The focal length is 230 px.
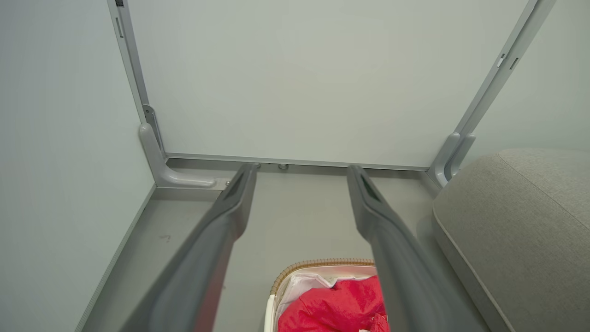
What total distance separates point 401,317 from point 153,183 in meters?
0.66

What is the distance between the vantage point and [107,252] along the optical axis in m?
0.41

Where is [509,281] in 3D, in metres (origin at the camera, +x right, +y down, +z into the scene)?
(0.406, 0.236, 0.400)

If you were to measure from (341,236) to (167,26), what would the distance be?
68.9 cm

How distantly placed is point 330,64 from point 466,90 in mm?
439

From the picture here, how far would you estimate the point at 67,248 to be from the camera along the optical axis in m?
0.31

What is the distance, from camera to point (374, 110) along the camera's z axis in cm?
67.9

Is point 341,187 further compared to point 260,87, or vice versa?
point 341,187

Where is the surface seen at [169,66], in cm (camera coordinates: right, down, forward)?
(-30.9, -22.7, 54.3)

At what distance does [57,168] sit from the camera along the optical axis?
29.1 cm

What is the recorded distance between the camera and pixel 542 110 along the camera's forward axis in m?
0.73

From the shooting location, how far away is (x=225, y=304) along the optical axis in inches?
18.46

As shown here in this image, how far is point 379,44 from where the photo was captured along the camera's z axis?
0.56m

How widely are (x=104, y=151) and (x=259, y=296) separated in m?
0.43

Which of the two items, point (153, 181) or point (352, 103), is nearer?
point (153, 181)

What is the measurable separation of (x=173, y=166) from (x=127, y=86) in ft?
1.23

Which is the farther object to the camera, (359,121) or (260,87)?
(359,121)

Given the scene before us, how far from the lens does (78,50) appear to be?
308 mm

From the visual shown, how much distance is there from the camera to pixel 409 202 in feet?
2.59

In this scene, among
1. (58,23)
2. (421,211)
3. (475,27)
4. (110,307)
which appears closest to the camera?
(58,23)

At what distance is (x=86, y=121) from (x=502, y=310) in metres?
0.82

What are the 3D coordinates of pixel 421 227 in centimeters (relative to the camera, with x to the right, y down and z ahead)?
(40.3, 22.2, 70.5)

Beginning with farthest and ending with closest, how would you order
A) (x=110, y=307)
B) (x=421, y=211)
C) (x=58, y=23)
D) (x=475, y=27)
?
(x=421, y=211) → (x=475, y=27) → (x=110, y=307) → (x=58, y=23)
